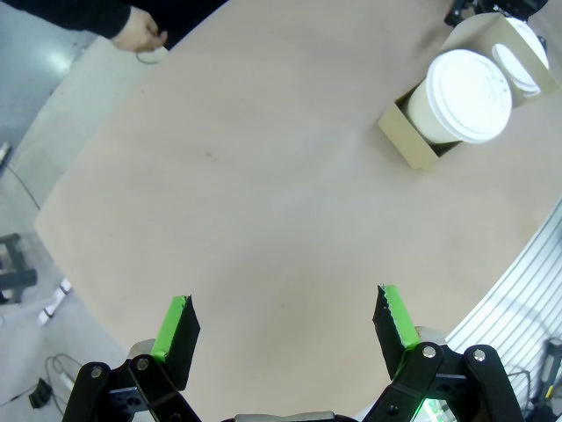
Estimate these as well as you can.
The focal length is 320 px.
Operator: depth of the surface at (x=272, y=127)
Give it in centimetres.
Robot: 42.4 centimetres
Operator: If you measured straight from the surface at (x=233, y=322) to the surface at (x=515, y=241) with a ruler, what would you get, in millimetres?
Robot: 450 millimetres
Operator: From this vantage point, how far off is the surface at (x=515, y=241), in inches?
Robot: 15.8 inches
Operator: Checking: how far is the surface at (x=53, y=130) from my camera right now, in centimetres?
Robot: 144.4 centimetres
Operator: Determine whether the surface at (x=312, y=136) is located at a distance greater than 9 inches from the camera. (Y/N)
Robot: Y
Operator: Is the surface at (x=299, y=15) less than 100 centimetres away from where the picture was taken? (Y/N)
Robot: Y
